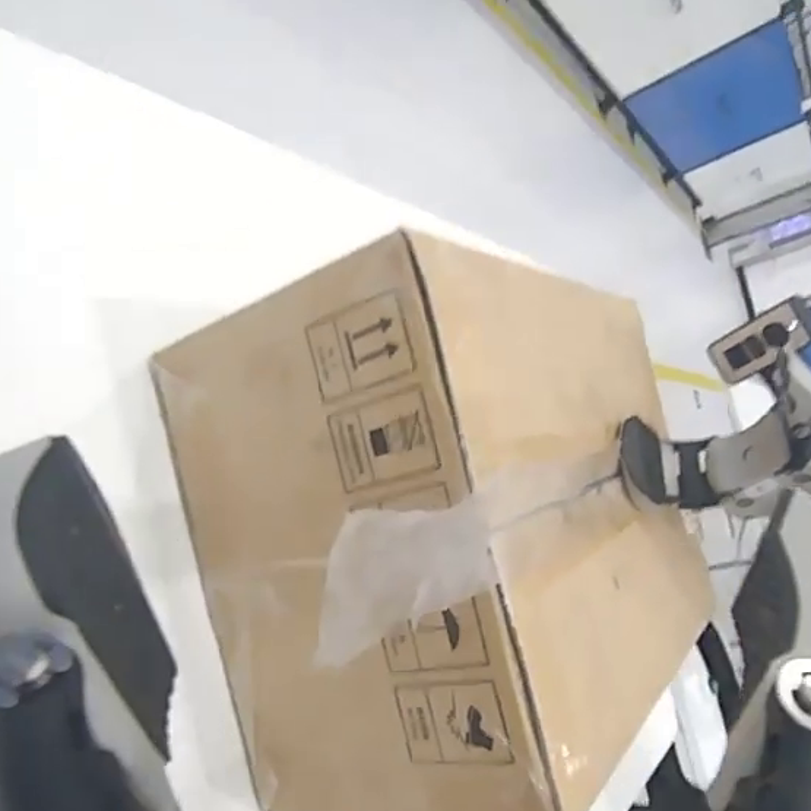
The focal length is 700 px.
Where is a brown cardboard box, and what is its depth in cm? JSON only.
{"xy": [447, 614], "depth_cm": 26.5}
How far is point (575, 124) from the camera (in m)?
3.48
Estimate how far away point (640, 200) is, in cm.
423.5
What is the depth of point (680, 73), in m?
3.84
